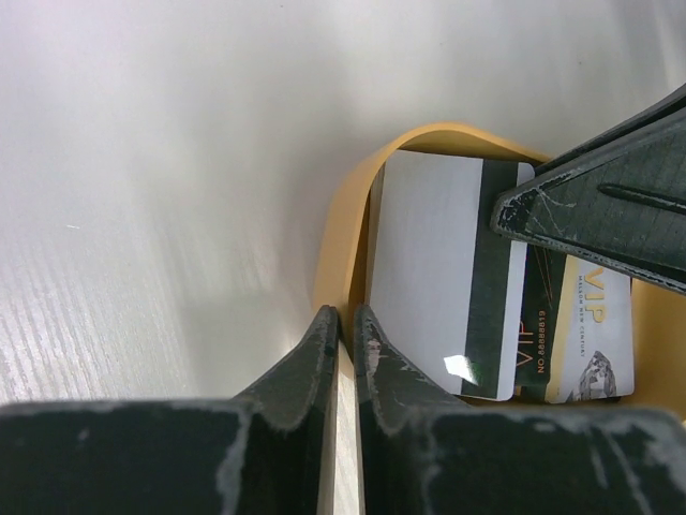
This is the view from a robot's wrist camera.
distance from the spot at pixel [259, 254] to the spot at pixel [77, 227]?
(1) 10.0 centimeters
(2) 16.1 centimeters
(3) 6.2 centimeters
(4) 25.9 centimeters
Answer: (3)
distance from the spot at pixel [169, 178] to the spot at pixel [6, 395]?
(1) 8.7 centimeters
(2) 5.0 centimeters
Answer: (1)
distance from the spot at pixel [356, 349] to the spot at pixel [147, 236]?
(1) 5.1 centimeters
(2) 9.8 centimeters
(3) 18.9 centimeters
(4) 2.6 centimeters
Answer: (2)
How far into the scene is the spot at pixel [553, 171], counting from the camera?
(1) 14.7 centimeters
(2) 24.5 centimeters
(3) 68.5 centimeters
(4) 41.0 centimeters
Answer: (1)
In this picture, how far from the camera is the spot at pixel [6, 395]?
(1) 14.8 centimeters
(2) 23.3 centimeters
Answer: (1)
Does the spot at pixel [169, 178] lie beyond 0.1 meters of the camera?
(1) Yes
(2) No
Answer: (1)
